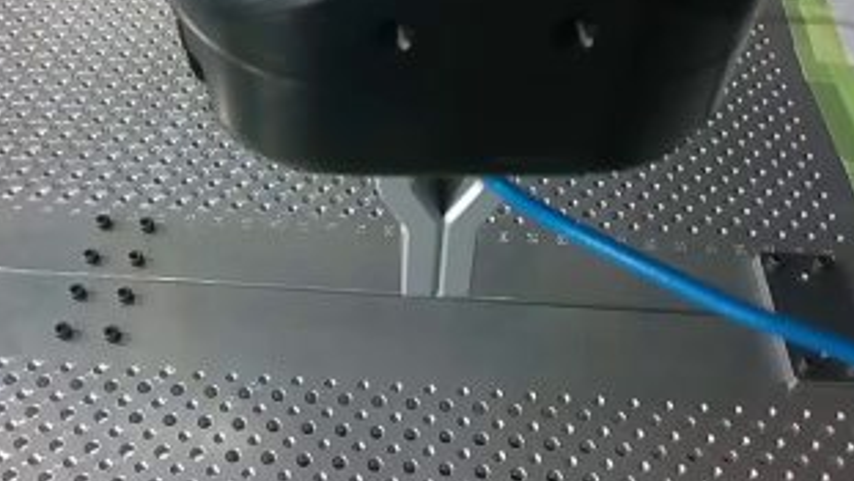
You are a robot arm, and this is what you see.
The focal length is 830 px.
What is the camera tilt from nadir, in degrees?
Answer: 40
